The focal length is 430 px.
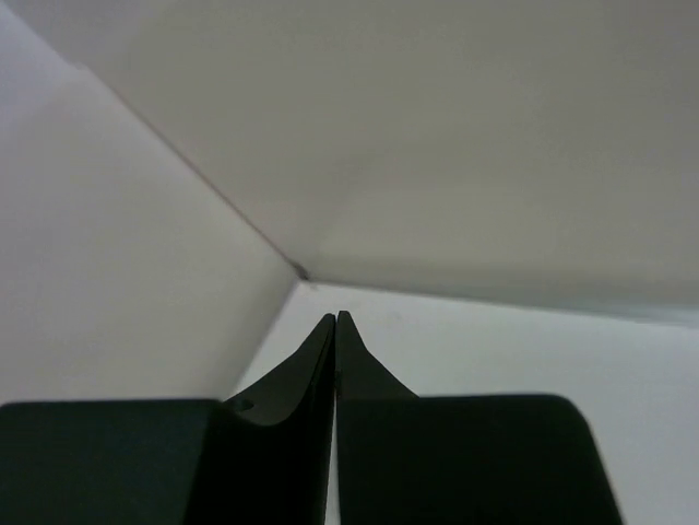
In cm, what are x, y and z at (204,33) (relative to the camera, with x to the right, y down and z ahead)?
(-16.2, -25.7, 46.9)

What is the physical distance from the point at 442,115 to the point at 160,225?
59.6 cm

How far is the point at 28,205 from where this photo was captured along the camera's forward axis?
0.652 m

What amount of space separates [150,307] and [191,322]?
0.091 metres

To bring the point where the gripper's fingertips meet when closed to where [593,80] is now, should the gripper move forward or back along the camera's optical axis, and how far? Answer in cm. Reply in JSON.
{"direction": "forward", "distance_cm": 17.1}

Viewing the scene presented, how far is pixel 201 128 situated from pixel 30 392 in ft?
1.627

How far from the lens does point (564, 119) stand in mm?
360

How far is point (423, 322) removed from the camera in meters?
0.703

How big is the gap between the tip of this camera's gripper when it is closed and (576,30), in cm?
28.7

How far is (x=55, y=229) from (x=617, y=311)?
2.726ft

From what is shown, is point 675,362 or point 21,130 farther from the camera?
point 21,130

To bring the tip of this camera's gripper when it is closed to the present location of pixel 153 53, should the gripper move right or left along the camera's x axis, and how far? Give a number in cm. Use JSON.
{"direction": "left", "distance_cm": 25.0}

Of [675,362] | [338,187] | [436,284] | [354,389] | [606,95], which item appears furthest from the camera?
[436,284]

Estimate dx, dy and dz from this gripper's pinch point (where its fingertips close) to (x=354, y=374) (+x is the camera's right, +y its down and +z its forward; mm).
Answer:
(6, 4, -58)

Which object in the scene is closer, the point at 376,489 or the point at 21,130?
the point at 376,489

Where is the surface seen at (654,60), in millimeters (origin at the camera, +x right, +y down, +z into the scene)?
(208, -141, 291)

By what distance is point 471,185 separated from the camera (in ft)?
1.594

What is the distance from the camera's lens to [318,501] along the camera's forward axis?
73mm

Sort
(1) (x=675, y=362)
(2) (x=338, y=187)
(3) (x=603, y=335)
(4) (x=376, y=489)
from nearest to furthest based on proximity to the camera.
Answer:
(4) (x=376, y=489) < (1) (x=675, y=362) < (3) (x=603, y=335) < (2) (x=338, y=187)

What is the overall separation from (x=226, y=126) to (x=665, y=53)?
0.522 metres

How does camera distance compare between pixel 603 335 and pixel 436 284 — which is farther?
pixel 436 284

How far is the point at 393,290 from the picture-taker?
0.790 m

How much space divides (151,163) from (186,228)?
0.135m

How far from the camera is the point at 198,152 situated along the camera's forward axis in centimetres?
75.1

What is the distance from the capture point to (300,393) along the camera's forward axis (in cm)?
8.2

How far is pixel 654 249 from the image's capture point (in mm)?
438

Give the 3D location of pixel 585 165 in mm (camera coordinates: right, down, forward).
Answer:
(215, -92, 390)
